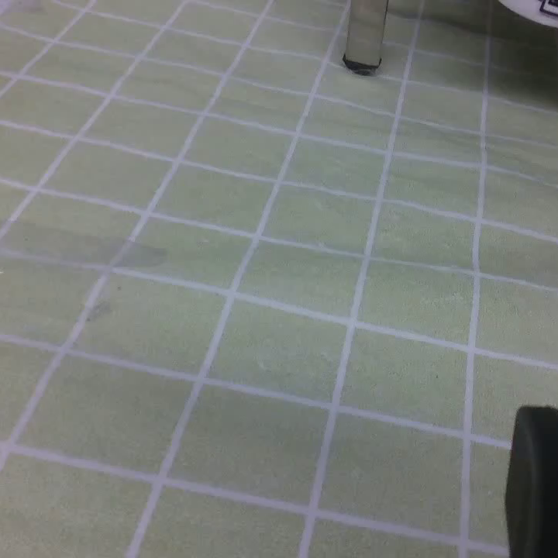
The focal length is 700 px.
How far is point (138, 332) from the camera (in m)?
0.258
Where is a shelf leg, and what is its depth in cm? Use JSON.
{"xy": [366, 32], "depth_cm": 39.6}
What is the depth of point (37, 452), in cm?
22.1
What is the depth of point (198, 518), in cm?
21.4
